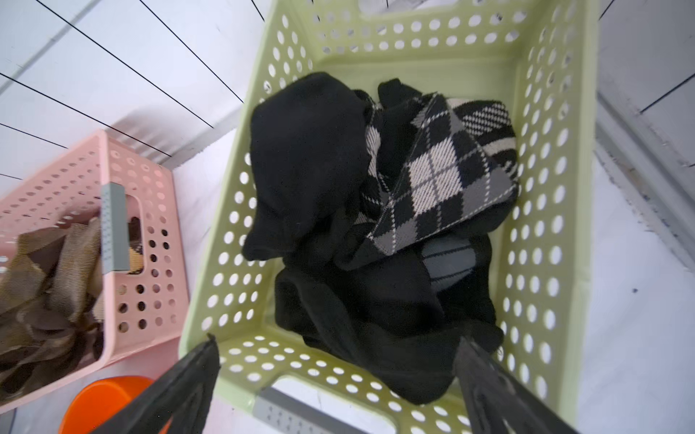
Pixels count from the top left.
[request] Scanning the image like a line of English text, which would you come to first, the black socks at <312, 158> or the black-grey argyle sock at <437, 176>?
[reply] the black socks
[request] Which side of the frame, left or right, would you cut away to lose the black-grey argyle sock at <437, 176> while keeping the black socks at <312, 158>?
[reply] right
